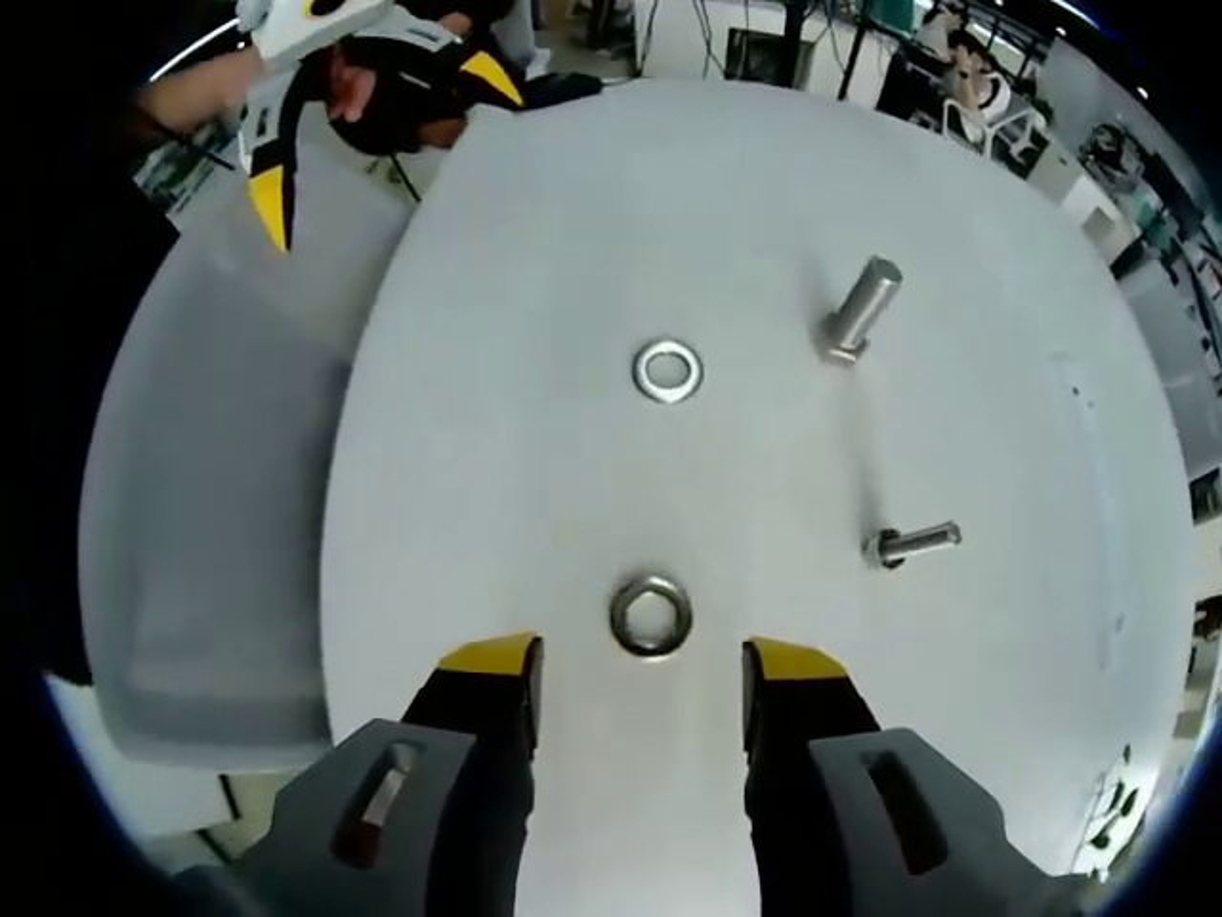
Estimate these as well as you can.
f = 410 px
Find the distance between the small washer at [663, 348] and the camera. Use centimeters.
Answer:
Around 20.5 cm.
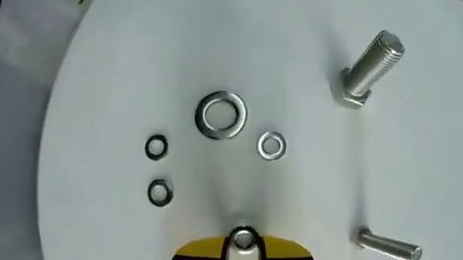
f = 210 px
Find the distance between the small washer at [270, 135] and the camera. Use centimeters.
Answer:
Around 14.1 cm.
